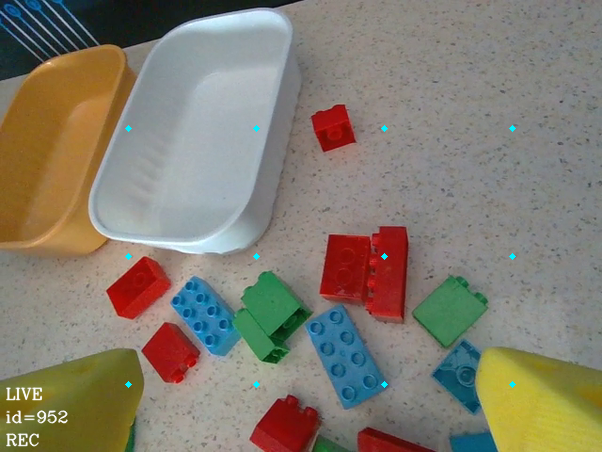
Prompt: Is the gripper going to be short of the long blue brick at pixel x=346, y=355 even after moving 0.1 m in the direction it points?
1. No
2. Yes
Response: 2

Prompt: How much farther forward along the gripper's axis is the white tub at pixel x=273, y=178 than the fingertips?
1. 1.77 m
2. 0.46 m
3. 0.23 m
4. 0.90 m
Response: 3

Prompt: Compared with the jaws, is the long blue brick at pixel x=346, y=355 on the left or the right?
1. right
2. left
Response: 1

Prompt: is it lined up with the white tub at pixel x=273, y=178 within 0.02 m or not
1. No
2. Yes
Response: 1

